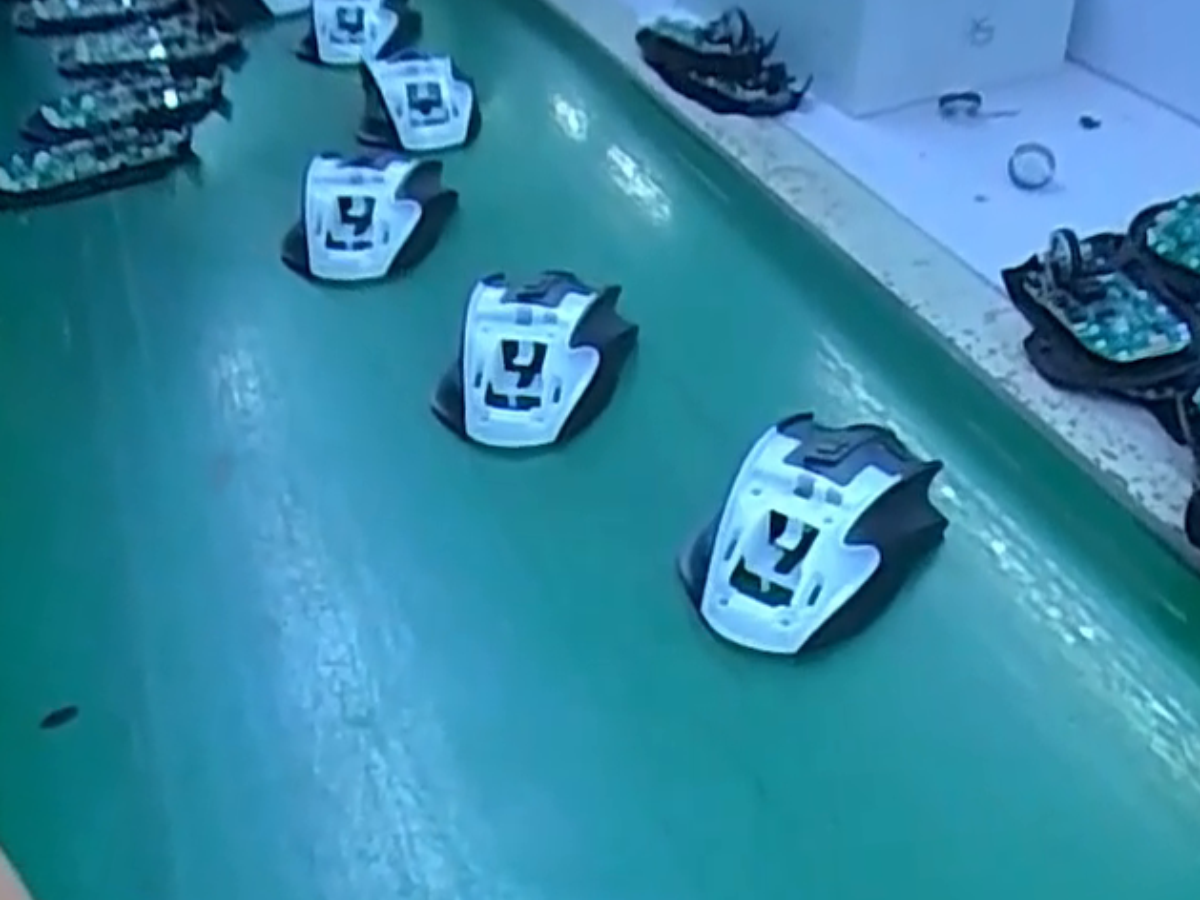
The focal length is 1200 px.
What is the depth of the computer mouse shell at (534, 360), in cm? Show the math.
Opposite edges: (442, 376), (620, 374)
Actual span ≈ 7.6 cm
Span in the image = sqrt((620 - 442)^2 + (376 - 374)^2) = 178 px
Depth = focal length * actual span / span in the image = 1200 * 7.6 / 178 = 51.2 cm
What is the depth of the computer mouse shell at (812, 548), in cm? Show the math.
Opposite edges: (888, 428), (745, 649)
Actual span ≈ 9.5 cm
Span in the image = sqrt((888 - 745)^2 + (649 - 428)^2) = 263 px
Depth = focal length * actual span / span in the image = 1200 * 9.5 / 263 = 43.3 cm
